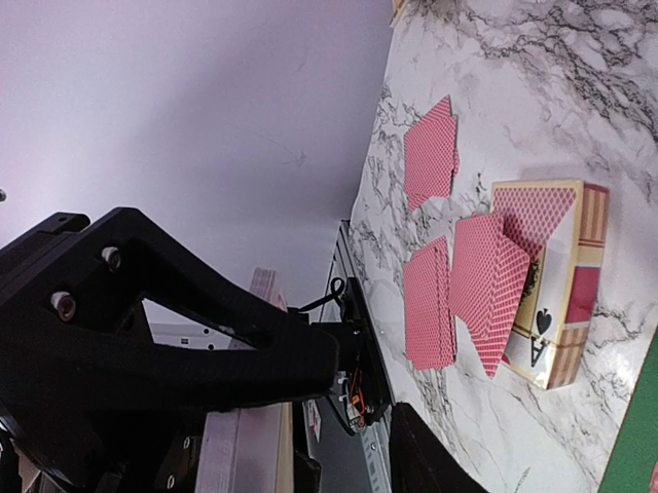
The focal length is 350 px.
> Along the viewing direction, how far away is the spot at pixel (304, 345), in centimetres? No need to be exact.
8
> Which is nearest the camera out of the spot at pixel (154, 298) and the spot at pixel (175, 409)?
spot at pixel (175, 409)
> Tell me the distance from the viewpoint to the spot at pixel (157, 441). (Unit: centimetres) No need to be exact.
11
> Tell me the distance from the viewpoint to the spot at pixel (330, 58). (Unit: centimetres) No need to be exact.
42
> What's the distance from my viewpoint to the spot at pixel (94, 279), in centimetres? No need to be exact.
8
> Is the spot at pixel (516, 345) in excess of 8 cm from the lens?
yes
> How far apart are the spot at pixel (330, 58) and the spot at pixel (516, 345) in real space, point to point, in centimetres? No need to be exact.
41
